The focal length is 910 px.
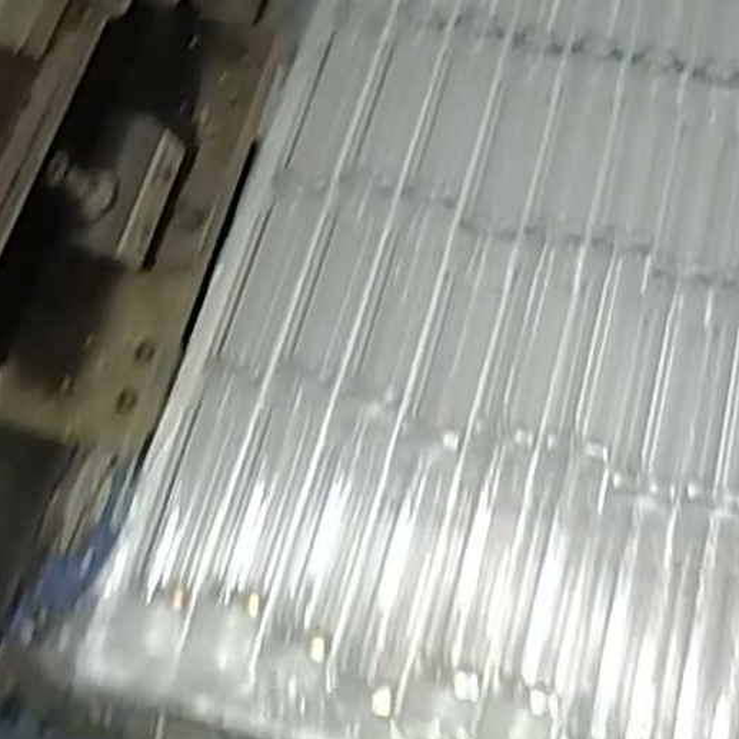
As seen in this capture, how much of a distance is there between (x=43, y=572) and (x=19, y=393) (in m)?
0.087

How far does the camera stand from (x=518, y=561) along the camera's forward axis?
0.368 m

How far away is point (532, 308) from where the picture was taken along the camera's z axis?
1.253 ft

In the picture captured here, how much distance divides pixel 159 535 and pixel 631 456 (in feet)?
0.625

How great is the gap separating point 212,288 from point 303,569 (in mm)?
125

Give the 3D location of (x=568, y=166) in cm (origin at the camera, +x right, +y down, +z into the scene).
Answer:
(8.8, -9.0, 39.1)

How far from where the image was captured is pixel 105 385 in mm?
392

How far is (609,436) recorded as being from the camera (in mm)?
372

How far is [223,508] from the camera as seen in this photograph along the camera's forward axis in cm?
38.9

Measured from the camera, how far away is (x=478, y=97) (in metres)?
0.411

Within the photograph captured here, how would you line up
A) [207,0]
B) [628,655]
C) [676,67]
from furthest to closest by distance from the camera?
[207,0]
[676,67]
[628,655]

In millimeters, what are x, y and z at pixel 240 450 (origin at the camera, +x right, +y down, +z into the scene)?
(-52, 31, 392)

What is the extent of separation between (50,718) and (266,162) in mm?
247

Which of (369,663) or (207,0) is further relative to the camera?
(207,0)

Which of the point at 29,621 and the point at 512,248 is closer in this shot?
the point at 512,248

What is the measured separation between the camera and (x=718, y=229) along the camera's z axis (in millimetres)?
380

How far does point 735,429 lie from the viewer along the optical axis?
0.367 metres

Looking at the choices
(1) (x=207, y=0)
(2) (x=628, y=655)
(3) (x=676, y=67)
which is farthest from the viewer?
(1) (x=207, y=0)

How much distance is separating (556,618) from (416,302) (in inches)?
5.34

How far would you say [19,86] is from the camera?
0.973ft

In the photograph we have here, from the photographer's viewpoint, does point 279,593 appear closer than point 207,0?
Yes

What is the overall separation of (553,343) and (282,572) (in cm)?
14.1

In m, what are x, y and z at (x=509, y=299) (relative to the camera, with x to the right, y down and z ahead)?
(0.059, -0.030, 0.381)
